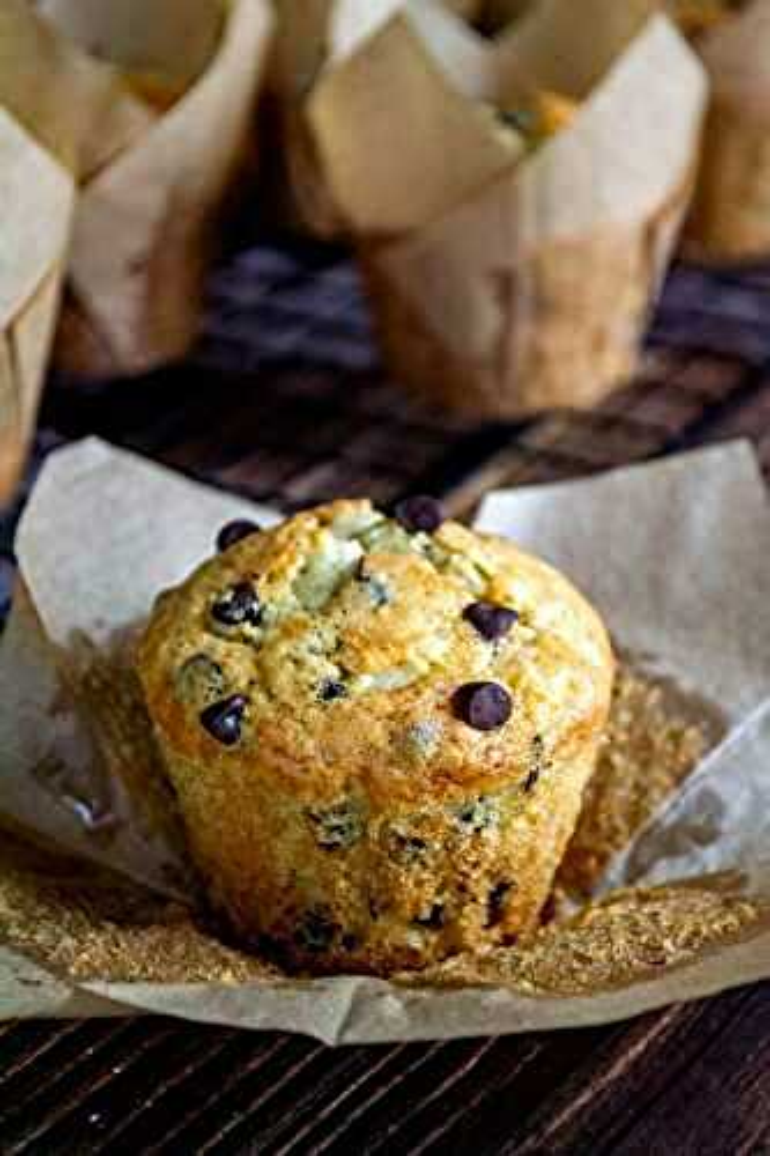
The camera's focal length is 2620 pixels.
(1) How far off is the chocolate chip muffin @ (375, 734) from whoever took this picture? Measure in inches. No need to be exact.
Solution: 15
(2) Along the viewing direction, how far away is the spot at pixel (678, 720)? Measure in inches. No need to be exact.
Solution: 17
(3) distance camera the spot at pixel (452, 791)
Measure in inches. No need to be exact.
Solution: 15
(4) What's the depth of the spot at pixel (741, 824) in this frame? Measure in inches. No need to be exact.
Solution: 16
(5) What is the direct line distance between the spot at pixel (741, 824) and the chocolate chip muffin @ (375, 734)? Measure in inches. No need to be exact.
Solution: 3
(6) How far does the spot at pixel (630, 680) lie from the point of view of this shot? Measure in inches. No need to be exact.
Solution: 18
